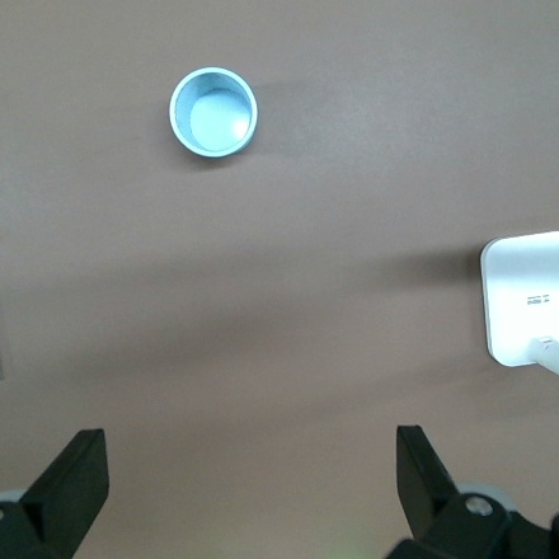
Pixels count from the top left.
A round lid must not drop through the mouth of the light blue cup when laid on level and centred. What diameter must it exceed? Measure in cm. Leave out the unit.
8.3

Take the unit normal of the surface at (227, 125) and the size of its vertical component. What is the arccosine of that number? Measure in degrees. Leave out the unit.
2

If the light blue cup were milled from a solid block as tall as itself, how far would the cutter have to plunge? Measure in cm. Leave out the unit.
9.2

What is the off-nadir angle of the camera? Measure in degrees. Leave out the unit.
11

